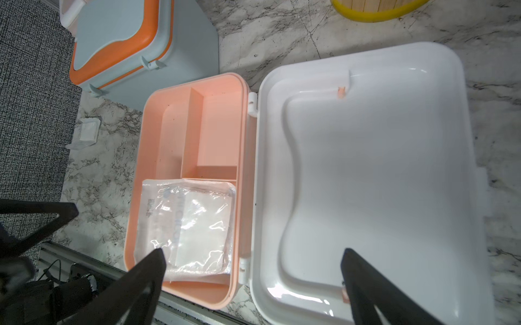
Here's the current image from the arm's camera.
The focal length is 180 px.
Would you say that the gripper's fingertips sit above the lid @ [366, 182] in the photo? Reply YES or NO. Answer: NO.
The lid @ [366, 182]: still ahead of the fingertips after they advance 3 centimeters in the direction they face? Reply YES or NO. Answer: YES.
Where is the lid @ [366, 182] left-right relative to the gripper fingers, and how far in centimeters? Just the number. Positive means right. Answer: 10.2
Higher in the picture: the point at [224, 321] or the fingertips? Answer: The fingertips.
